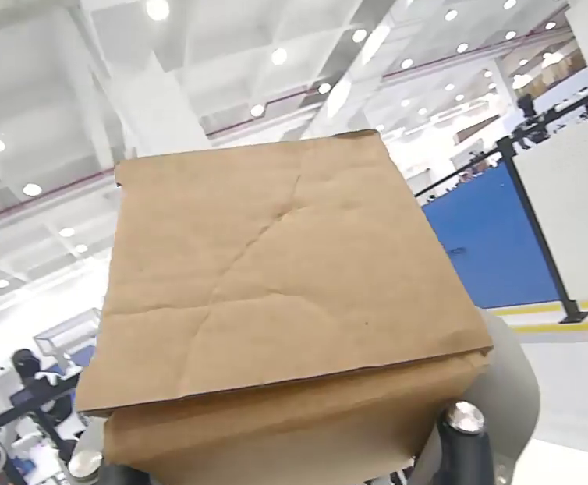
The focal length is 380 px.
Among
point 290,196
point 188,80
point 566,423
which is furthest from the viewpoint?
point 188,80

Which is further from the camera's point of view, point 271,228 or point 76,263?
point 76,263

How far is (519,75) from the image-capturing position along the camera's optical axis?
6080mm

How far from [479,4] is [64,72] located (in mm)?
5047

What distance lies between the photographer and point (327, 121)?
6236 mm

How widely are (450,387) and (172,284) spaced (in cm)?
6.9

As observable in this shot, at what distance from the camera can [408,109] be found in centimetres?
639.2

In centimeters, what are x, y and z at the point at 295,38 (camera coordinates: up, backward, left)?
(225.7, -455.4, -1.2)

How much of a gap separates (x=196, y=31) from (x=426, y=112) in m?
3.991

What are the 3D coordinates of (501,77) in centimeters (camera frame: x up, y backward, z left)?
(259.6, -608.1, -325.7)

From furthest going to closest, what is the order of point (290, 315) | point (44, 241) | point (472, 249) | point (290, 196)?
point (44, 241) → point (472, 249) → point (290, 196) → point (290, 315)

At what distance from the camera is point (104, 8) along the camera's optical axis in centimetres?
278.7

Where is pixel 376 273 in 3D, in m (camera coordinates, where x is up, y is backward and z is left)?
(-0.008, -0.093, -0.020)

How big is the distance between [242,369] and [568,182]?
7.955 feet

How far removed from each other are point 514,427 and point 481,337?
0.024 m

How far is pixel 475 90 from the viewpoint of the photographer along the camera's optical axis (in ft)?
20.718

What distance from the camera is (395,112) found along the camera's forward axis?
6.384 meters

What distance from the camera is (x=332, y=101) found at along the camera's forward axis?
606.1 centimetres

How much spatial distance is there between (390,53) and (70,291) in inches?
219.00

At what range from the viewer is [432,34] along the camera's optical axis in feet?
17.884

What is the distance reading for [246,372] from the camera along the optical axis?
0.250 feet

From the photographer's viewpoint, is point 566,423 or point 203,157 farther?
point 566,423

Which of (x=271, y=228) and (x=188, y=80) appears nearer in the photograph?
(x=271, y=228)
